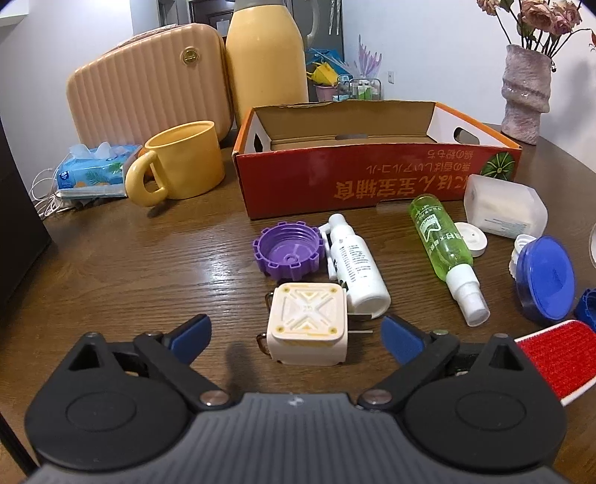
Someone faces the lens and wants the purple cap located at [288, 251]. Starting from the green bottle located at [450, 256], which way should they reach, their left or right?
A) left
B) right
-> B
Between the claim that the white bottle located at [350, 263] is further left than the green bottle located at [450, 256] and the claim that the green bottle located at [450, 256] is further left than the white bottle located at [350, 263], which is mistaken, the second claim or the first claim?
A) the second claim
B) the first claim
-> A
